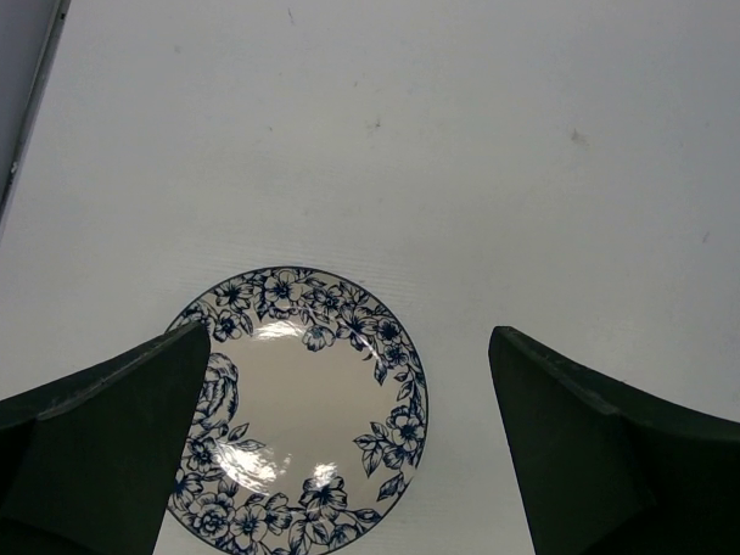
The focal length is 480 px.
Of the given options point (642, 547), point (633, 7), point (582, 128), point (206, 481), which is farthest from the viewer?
point (633, 7)

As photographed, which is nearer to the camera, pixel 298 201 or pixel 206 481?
pixel 206 481

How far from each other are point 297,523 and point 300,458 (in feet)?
0.154

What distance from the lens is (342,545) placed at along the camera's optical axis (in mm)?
344

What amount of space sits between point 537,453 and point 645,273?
38.9 cm

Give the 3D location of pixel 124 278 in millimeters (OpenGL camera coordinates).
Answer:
(-198, -1, -381)

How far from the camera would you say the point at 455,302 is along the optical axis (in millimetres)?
408

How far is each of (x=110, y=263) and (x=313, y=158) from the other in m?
0.189

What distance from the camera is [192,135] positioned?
1.339 feet

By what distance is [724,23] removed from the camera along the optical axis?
497 millimetres

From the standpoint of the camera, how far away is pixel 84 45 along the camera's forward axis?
1.361 ft

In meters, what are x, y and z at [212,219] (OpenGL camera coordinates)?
(-0.132, 0.048, -0.397)

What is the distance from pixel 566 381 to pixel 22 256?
426mm

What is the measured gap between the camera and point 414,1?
0.456m

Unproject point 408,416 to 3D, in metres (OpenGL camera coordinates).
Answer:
(0.030, -0.110, -0.375)

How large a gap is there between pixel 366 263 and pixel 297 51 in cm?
20.7

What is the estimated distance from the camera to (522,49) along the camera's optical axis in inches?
18.10

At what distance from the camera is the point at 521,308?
41.3 cm

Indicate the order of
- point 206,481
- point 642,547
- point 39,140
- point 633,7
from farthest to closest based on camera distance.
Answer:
1. point 633,7
2. point 39,140
3. point 206,481
4. point 642,547

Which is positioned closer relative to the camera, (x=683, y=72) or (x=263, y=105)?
(x=263, y=105)

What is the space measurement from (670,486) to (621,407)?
22 mm

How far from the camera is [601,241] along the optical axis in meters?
0.432

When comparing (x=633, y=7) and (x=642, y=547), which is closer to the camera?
(x=642, y=547)
